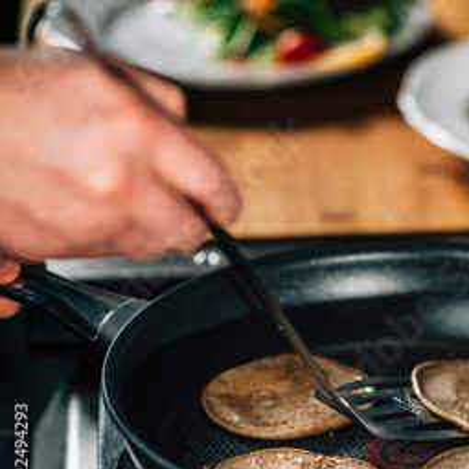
depth of the metal spatula
I need it in centimeters.
=> 69.3
depth of point (271,32)
I need it in centimeters.
=> 112.5
depth of point (57,401)
I need it in centimeters.
=> 74.2
depth of point (30,80)
I need it in centimeters.
=> 57.4
depth of point (420,159)
I need it in centimeters.
=> 99.8
